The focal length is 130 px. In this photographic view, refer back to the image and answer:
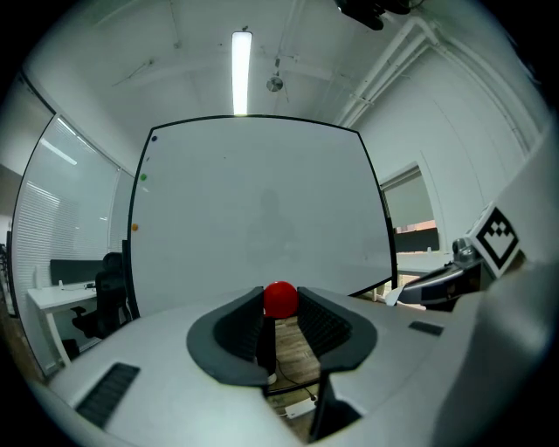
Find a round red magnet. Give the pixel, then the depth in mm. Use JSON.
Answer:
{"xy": [280, 300], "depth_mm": 99}

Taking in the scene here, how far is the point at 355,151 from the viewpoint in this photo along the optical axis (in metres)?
0.63

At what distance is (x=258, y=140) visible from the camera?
517 mm

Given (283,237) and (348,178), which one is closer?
(283,237)

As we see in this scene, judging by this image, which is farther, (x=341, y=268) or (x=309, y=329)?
(x=341, y=268)

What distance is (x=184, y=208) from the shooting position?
16.22 inches

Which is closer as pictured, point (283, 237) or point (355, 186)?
point (283, 237)

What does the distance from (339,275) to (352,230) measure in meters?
0.20

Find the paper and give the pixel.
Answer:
(392, 297)

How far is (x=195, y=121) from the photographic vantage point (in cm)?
47.6

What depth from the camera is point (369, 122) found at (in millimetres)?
1553

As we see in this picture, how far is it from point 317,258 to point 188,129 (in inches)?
31.76

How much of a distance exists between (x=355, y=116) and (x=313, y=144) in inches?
74.14

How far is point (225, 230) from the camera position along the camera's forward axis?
1.411 feet

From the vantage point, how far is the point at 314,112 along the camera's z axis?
215.0cm

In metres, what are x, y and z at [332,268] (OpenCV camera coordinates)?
(0.207, 0.178, 0.485)

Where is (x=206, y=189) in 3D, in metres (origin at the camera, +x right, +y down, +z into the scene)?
(-0.268, -0.127, 0.439)

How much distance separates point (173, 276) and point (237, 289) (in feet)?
0.76

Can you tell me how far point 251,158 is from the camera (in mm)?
496
